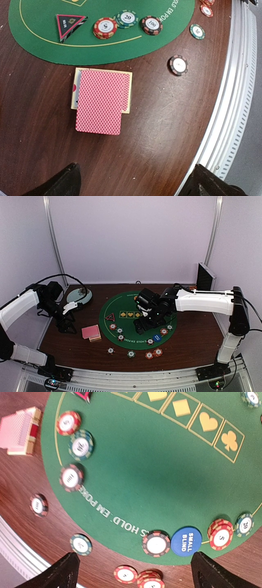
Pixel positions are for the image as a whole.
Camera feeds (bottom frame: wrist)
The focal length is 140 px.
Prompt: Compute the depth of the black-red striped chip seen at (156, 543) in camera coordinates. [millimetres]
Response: About 186 mm

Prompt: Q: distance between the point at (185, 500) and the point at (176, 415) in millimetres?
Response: About 124 mm

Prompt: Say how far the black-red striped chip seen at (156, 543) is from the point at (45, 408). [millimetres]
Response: About 306 mm

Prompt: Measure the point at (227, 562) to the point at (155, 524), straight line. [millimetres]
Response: About 159 mm

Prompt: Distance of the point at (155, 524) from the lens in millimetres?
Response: About 190 mm

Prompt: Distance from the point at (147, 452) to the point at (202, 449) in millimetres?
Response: About 80 mm

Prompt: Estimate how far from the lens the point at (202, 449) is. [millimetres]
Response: About 176 mm

